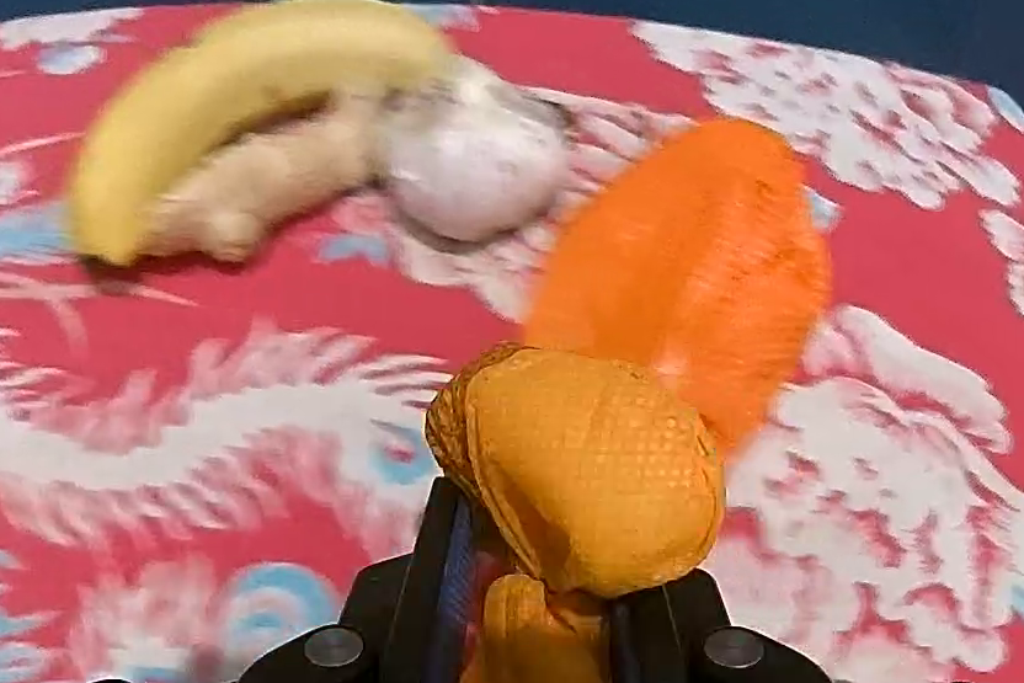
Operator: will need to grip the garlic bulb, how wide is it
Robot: It's about 54 millimeters across.
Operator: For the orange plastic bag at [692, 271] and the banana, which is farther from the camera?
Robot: The banana is farther.
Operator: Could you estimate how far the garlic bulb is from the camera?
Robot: Roughly 199 millimeters.
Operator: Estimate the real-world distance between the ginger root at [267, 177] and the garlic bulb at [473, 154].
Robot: Close to 58 millimeters.
